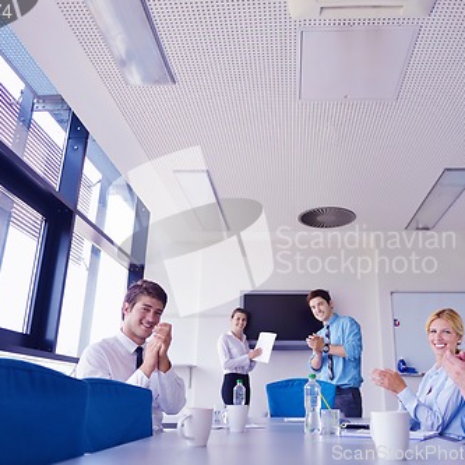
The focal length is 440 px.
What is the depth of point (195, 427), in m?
1.27
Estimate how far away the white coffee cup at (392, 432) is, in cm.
108.0
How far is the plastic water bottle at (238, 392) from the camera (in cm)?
274.2
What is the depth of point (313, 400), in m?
1.96
